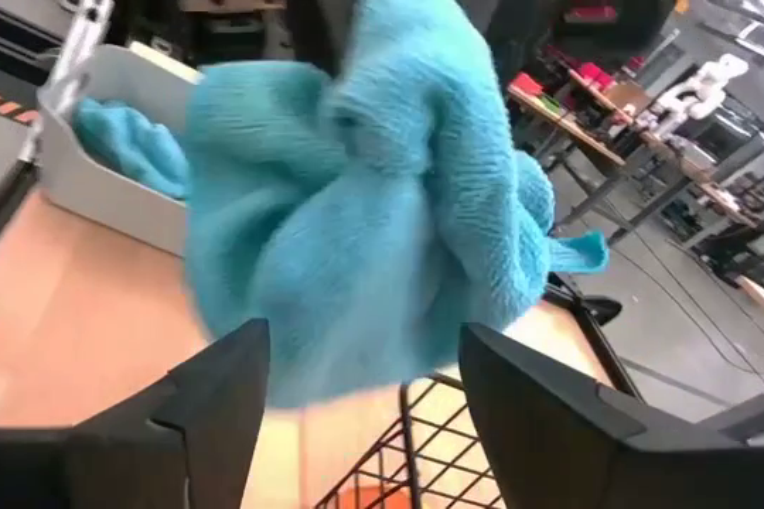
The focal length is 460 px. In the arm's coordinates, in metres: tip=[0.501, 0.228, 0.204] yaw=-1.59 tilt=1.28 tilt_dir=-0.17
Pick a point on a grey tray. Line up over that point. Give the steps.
Grey tray: pixel (118, 180)
Spot straight below the gripper: (331, 379)
Error right in the image: about -0.105 m
Error up in the image: about 0.208 m
Image right, in the arm's axes = (cos(yaw), sin(yaw)) = (cos(-1.59), sin(-1.59)) = (-0.019, -1.000)
Image up, in the arm's axes = (-sin(yaw), cos(yaw)) = (1.000, -0.019)
Move = error right * image right + error up * image up = -0.105 * (-0.019, -1.000) + 0.208 * (1.000, -0.019) = (0.210, 0.101) m
New position = tip + move = (0.501, 0.228) + (0.210, 0.101) = (0.711, 0.329) m
Distance to move = sqrt(0.210^2 + 0.101^2) = 0.233 m
Lined up before moving (within 0.02 m)? 0.233 >= 0.02, so no
